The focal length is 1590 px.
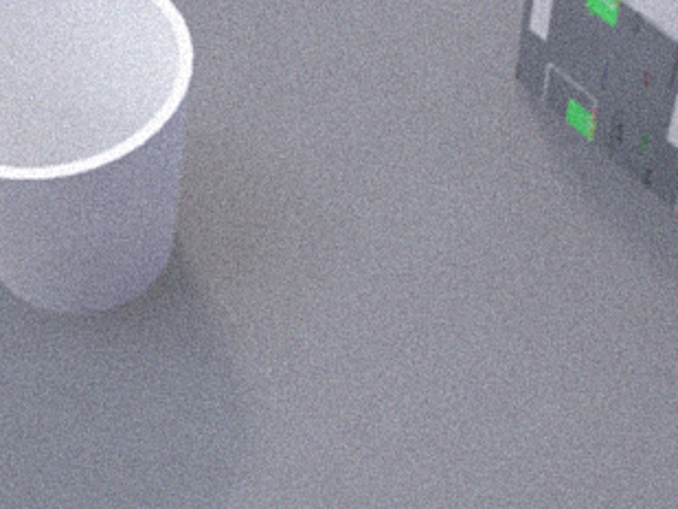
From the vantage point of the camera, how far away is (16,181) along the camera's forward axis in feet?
1.352

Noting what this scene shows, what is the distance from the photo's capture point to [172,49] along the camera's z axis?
0.448 m

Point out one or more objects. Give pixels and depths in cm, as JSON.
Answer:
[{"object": "cup", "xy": [55, 102], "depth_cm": 49.0}]

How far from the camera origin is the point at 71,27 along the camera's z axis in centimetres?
47.1

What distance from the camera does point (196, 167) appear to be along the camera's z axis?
516mm

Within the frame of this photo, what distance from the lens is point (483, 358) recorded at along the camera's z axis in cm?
47.2
